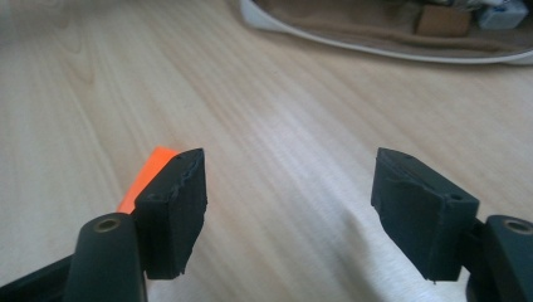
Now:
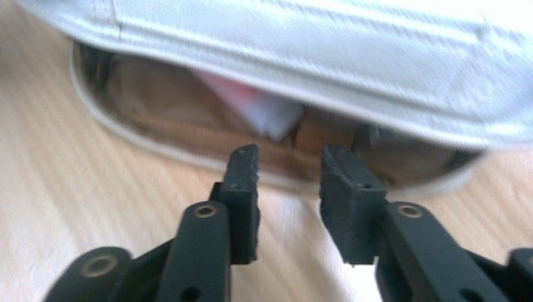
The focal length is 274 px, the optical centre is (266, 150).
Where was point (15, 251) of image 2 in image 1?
[160, 106]
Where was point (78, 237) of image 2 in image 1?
[204, 97]
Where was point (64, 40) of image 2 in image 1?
out of view
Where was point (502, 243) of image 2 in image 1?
out of view
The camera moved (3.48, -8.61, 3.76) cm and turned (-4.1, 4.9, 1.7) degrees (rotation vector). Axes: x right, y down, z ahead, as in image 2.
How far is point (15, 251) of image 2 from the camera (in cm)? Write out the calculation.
Match in image 1: (160, 106)
Lens distortion: small
Without the rotation = (160, 106) rotated by (4.1, -4.9, -1.7) degrees = (129, 87)
Parallax in y = 87 - 251 = -164 px
Pixels from centre = 87 - 150 = -63 px
Depth = (focal length * move down - pixels from centre * move ahead) / parallax = (274 * (-8.61) - (-63) * 3.76) / (-164) = (-2359.14 - (-236.88)) / (-164) = -2122.26 / (-164) = 12.9 cm
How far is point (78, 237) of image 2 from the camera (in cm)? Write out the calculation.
Match in image 1: (204, 97)
Lens distortion: small
Without the rotation = (204, 97) rotated by (4.1, -4.9, -1.7) degrees = (176, 77)
Parallax in y = 77 - 237 = -160 px
Pixels from centre = 77 - 150 = -73 px
Depth = (focal length * move down - pixels from centre * move ahead) / parallax = (274 * (-8.61) - (-73) * 3.76) / (-160) = (-2359.14 - (-274.48)) / (-160) = -2084.66 / (-160) = 13.0 cm
